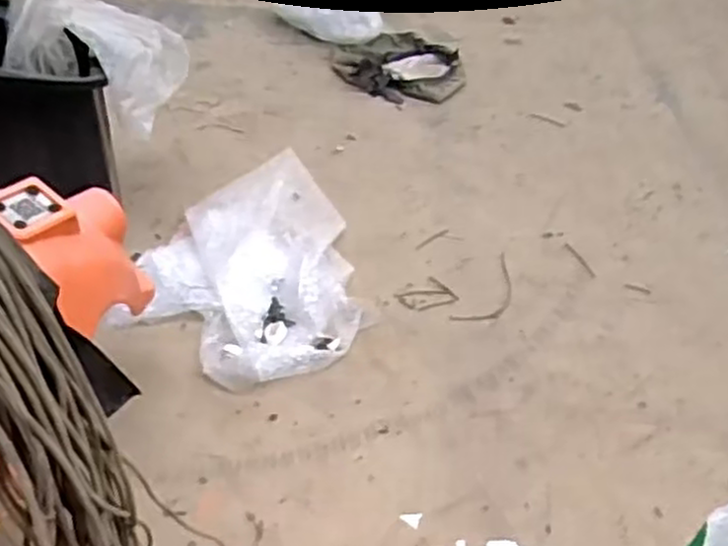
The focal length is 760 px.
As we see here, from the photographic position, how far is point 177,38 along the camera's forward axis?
1128 mm

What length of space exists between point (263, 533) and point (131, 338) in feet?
1.163

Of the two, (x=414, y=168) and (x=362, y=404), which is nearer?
(x=362, y=404)

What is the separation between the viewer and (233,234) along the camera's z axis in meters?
1.187

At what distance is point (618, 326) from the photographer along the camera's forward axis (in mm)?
1140

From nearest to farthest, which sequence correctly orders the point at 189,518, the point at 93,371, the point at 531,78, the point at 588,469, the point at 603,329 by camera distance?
the point at 93,371 < the point at 189,518 < the point at 588,469 < the point at 603,329 < the point at 531,78

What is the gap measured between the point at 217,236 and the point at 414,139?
0.503 meters

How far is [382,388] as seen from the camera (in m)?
1.008

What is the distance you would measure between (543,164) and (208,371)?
31.06 inches

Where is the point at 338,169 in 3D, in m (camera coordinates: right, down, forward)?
(-0.047, -0.195, 1.423)

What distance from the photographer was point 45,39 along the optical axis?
40.97 inches

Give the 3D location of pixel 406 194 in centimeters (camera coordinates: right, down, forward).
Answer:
(7.7, -14.0, 136.1)

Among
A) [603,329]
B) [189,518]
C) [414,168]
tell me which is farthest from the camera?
[414,168]

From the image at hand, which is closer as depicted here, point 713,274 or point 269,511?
point 269,511

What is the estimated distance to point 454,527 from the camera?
86.6 cm

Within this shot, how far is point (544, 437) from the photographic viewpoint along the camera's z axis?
0.977 m

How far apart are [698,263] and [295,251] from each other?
0.659 m

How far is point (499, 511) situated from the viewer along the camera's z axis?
88.5 centimetres

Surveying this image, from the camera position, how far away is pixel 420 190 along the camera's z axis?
1373 mm

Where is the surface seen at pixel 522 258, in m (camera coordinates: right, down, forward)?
(0.257, -0.023, 1.232)

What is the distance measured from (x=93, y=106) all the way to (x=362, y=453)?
0.597 metres

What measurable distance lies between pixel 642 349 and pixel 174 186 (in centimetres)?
81.5
